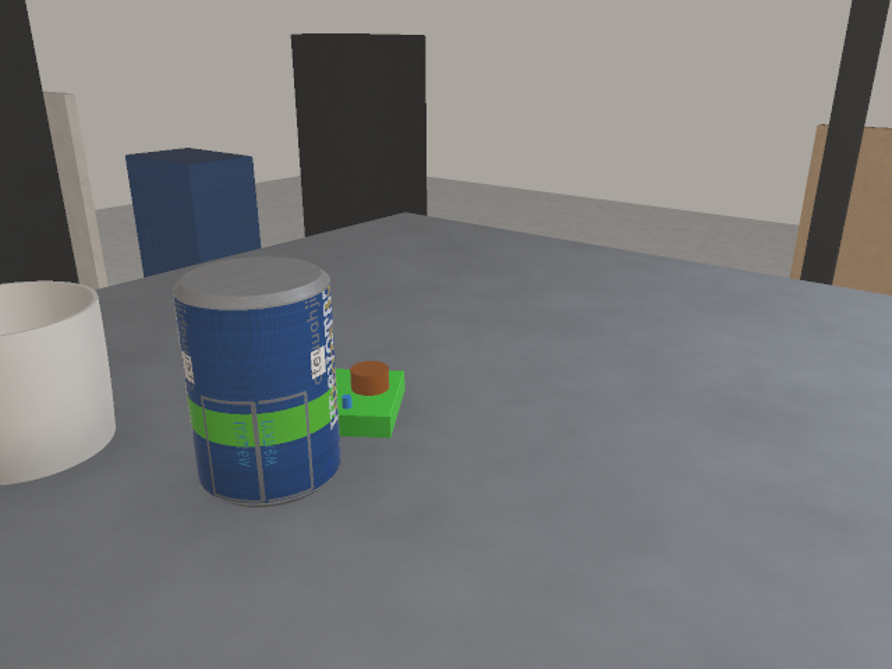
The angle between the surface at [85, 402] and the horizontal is 87 degrees.
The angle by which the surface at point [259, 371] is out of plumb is 0 degrees.
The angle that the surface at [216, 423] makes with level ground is 90 degrees.
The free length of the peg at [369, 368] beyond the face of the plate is 0.5 inches.
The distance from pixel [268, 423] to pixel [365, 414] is 3.5 inches.
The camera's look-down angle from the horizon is 21 degrees.
